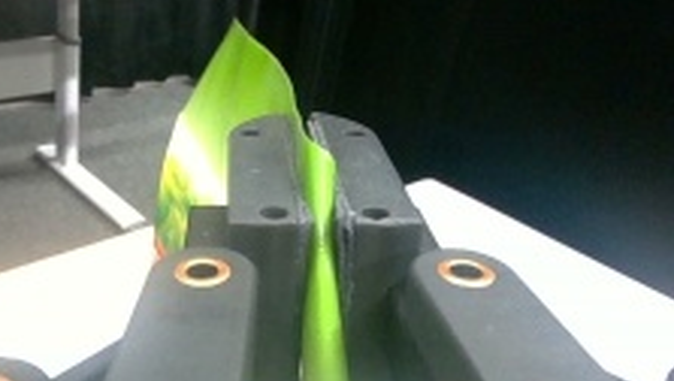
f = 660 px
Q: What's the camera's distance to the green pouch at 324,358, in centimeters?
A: That's 8.4 cm.
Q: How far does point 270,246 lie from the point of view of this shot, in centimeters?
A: Roughly 8.4 cm from the viewpoint.
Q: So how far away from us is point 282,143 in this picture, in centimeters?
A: Depth: 10.7 cm.
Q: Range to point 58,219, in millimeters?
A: I'd say 1569 mm.
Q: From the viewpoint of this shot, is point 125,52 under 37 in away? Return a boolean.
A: false
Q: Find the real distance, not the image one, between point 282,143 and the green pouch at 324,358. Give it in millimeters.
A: I'd say 38 mm.
